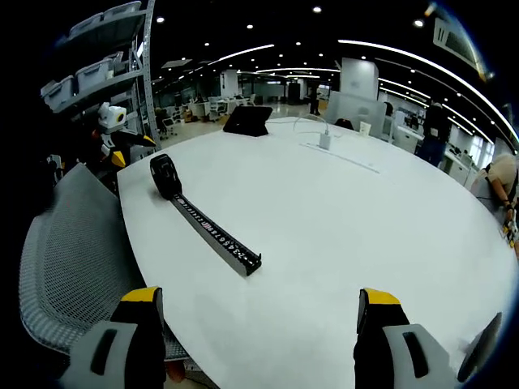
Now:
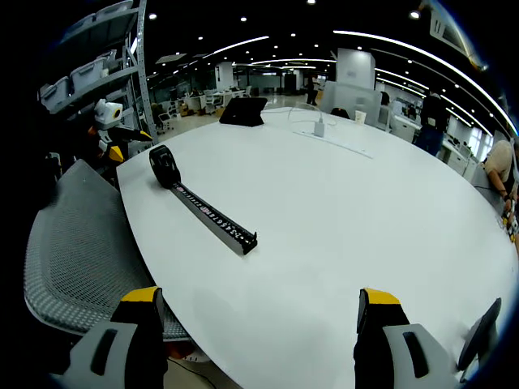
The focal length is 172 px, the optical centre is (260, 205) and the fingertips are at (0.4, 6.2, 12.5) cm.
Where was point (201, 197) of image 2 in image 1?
[202, 211]
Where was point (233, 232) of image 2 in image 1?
[237, 252]
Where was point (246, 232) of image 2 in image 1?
[250, 252]
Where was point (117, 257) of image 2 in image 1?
[114, 271]
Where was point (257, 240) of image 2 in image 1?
[261, 261]
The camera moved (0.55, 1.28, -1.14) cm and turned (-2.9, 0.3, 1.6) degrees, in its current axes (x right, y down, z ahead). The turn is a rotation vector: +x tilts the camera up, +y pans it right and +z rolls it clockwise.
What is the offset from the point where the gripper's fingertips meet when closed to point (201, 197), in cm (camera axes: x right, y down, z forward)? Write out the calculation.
Same point in image 1: (202, 211)
Lens distortion: small
Corrected for the turn = (202, 211) rotated by (2.9, -0.3, -1.6) degrees = (201, 204)
Disparity in y = 204 - 197 = 7 px, too small to triangulate
Depth ≈ 30.2 cm
Right of the camera ≈ -10.9 cm
Down from the camera ≈ -1.5 cm
From the fingertips = (right, down, depth) - fingertips = (-10.9, -1.5, 30.2) - (0.4, 6.2, 12.5) = (-11.3, -7.7, 17.7) cm
Would the fingertips close on that exact spot? no
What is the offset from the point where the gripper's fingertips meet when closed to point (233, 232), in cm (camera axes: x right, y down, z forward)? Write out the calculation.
Same point in image 1: (237, 252)
Lens distortion: too large to triangulate
Depth ≈ 23.1 cm
Right of the camera ≈ -3.7 cm
Down from the camera ≈ 3.8 cm
From the fingertips = (right, down, depth) - fingertips = (-3.7, 3.8, 23.1) - (0.4, 6.2, 12.5) = (-4.1, -2.4, 10.6) cm
Would the fingertips close on that exact spot? no
